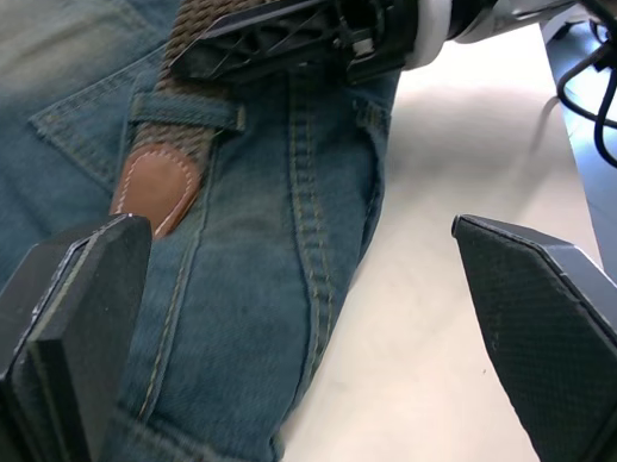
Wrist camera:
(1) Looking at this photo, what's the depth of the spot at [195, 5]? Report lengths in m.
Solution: Approximately 0.194 m.
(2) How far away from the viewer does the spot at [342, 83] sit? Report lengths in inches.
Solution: Roughly 8.7 in from the viewpoint.
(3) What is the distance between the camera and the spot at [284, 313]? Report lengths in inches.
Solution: Depth: 7.2 in.
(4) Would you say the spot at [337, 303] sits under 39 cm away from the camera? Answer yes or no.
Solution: yes
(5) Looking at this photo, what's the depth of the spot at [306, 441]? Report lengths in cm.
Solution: Looks like 18.3 cm.
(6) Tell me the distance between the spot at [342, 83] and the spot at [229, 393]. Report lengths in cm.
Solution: 14.5 cm
